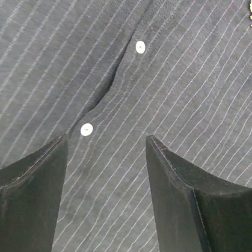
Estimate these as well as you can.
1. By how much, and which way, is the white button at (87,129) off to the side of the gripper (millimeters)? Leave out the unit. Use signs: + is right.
-21
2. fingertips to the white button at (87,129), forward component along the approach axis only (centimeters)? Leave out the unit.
5
